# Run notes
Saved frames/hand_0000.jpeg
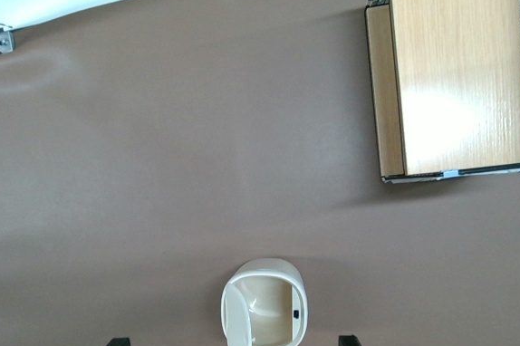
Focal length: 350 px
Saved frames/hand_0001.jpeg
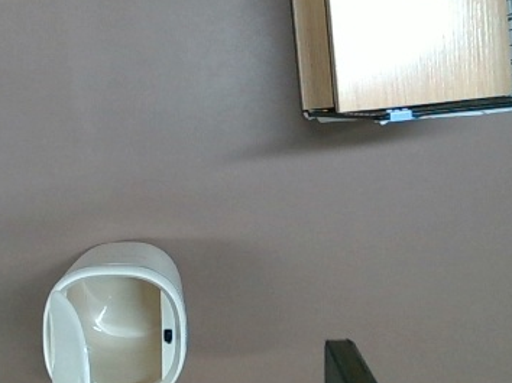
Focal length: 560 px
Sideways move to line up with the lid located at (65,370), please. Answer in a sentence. The side offset from the fingertips to the lid located at (65,370) works out to 116 millimeters left.
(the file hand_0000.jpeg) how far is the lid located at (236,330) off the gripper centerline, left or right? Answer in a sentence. The lateral offset of the lid located at (236,330) from the gripper fingertips is 28 millimeters left.
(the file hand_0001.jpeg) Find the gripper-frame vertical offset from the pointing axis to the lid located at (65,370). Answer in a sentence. In the eye-in-hand camera, the up/down gap between the gripper's aim and the lid located at (65,370) is 198 millimeters down.
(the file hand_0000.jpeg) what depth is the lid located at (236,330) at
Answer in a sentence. The range from the camera to the lid located at (236,330) is 539 millimeters.
